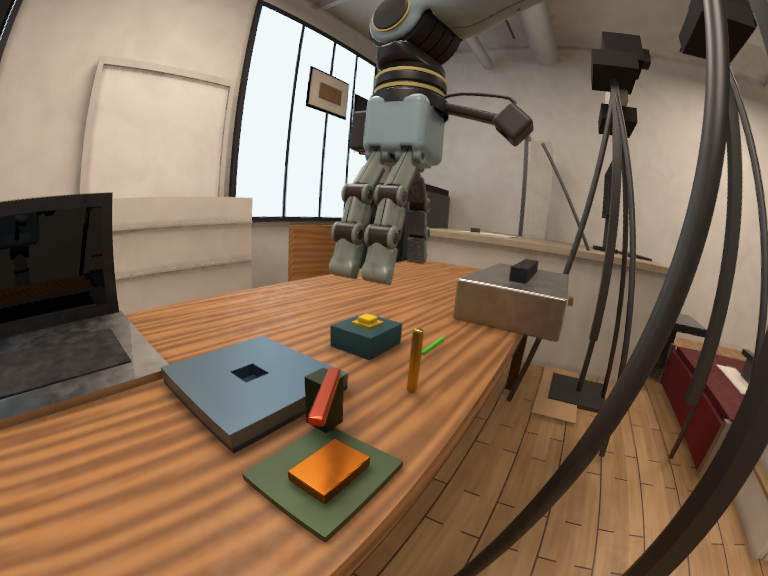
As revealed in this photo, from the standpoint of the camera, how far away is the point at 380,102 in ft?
0.742

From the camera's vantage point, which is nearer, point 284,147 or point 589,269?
point 589,269

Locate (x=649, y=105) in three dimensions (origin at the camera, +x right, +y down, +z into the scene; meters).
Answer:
(3.648, -2.508, 2.885)

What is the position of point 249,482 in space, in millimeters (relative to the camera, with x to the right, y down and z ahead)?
(-166, 240, 327)

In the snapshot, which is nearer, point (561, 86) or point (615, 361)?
point (615, 361)

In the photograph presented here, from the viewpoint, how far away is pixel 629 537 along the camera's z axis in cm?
77.2

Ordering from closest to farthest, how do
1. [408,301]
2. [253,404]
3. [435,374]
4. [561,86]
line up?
[253,404], [435,374], [408,301], [561,86]

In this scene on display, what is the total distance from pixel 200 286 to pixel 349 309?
158.8cm

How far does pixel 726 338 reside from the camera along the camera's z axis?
8.849ft

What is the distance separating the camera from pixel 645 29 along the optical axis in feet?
7.083

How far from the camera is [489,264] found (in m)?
2.589

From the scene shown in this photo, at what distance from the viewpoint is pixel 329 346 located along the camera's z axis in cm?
78.1

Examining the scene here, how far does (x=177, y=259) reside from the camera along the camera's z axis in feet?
6.273

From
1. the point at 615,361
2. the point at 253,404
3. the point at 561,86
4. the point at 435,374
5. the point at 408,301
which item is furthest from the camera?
the point at 561,86

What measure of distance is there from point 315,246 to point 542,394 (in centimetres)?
213.1

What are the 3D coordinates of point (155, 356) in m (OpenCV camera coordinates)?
(-0.495, 0.148, 0.572)

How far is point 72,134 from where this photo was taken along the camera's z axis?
58.23 inches

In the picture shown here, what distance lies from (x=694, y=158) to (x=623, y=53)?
3.409 m

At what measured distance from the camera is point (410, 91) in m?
0.217

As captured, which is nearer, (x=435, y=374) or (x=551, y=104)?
(x=435, y=374)

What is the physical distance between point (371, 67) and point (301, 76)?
5.092 feet

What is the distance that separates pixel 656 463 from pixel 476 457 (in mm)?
1092

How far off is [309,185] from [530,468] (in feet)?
12.079
